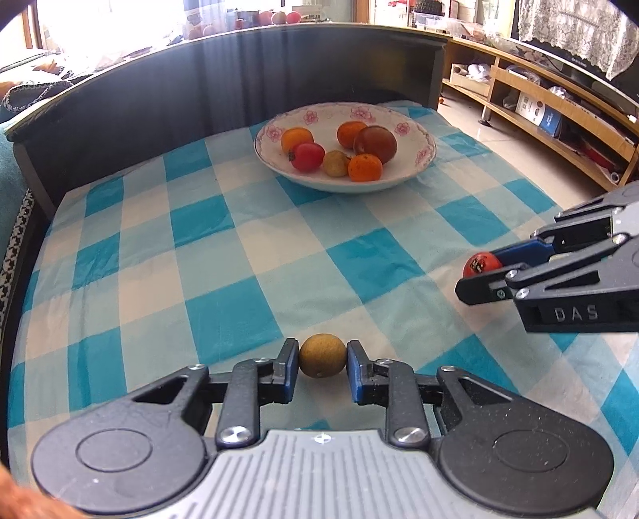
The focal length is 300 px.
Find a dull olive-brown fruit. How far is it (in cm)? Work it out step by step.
Pixel: (322, 352)
Edge pixels: (322, 333), (322, 377)
Size in pixels = 377 − 333 = 44 px
Actual size ≈ 2.2 cm
Depth = focal length × actual size ÷ size in pixels = 300 × 2.2 ÷ 44 = 15.0 cm
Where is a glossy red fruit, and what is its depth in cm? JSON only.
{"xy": [307, 155], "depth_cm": 26.5}
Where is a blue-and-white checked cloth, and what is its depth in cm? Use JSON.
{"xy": [191, 256], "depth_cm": 22.5}
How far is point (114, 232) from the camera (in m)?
0.243
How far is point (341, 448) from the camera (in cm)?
5.7
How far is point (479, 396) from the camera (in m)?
0.080
